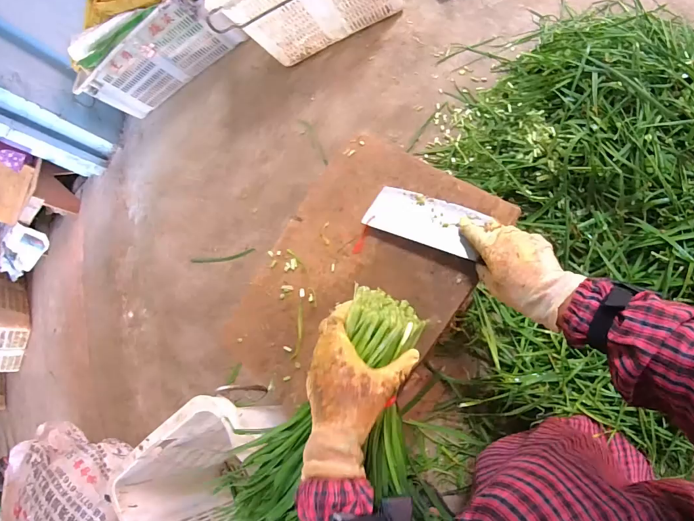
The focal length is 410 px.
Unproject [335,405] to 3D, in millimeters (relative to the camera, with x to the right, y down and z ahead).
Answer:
(-14, 135, 365)

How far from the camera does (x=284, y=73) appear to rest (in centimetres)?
116.0

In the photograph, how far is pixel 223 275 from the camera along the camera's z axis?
1064mm

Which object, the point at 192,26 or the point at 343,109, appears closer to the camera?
the point at 343,109

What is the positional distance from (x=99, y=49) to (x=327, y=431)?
1413 millimetres

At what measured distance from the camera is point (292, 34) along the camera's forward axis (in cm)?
104.1

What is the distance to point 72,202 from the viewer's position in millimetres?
1792

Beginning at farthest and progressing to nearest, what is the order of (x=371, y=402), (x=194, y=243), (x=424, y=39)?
(x=194, y=243) > (x=424, y=39) > (x=371, y=402)

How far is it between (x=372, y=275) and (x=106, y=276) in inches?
51.08

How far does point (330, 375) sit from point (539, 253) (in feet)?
0.85

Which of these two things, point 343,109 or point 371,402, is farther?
point 343,109

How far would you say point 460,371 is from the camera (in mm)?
744

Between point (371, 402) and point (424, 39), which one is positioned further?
point (424, 39)

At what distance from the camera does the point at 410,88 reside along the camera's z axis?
936 mm

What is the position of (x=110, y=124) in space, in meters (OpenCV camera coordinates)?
(-1.070, -0.607, 1.492)

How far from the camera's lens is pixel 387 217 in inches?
22.19

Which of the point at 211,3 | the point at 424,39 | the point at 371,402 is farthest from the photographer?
the point at 424,39

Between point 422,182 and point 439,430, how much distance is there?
472mm

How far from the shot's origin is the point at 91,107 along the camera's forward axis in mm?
1313

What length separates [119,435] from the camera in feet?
3.86

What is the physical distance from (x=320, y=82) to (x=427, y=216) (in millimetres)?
718

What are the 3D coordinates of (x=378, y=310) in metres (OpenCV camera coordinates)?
(0.031, 0.049, 0.398)

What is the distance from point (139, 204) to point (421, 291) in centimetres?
126.1
